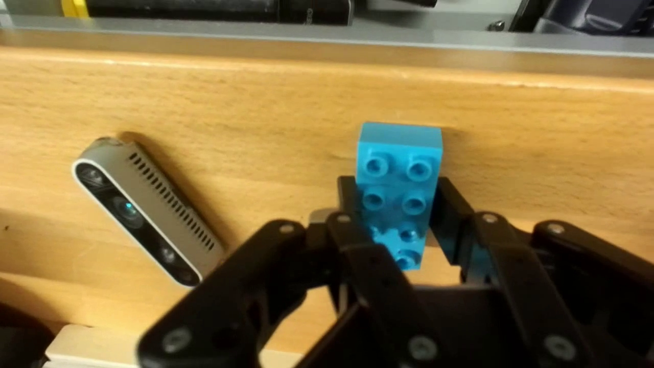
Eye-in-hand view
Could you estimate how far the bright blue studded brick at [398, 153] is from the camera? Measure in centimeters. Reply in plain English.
Seen from the camera, the bright blue studded brick at [398, 153] lies at a depth of 14.9 centimeters.
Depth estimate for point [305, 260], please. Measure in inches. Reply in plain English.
Along the camera's viewing axis, point [305, 260] is 4.6 inches out.
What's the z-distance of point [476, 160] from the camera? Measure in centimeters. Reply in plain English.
Point [476, 160] appears at a camera distance of 16.7 centimeters.
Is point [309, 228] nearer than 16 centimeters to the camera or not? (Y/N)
Y
